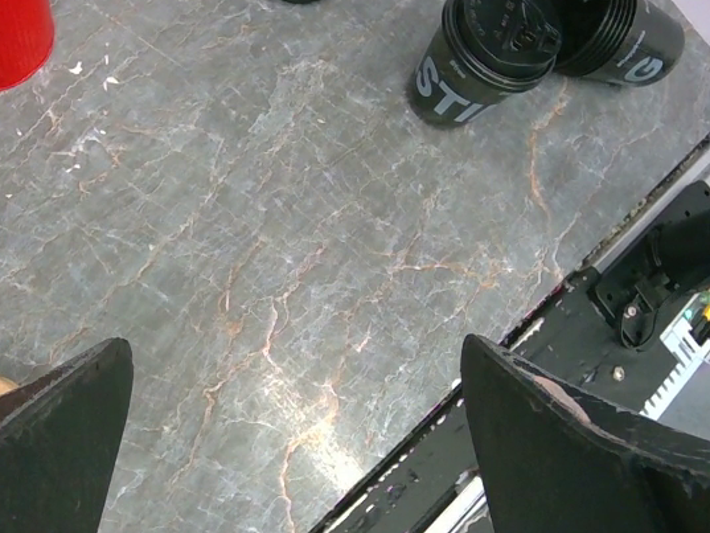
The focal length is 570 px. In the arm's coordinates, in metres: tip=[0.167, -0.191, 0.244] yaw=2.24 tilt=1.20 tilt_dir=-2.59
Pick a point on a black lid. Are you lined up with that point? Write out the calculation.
Black lid: pixel (508, 19)
Going straight down, the gripper lands at: (195, 413)
Offset right in the picture ≈ 0.195 m
Offset up in the picture ≈ 0.264 m
Picture right, in the arm's axes = (cos(yaw), sin(yaw)) = (cos(2.24), sin(2.24)) = (-0.620, 0.784)
Picture up, in the arm's axes = (-sin(yaw), cos(yaw)) = (-0.784, -0.620)
Move = offset right · picture right + offset up · picture up = 0.195 · (-0.620, 0.784) + 0.264 · (-0.784, -0.620) = (-0.328, -0.011) m
Goal = tip + move = (0.167, -0.191) + (-0.328, -0.011) = (-0.161, -0.202) m
Distance to move = √((-0.328)² + (-0.011)²) = 0.328 m
Lined up (within 0.02 m)? 0.328 ≥ 0.02, so no
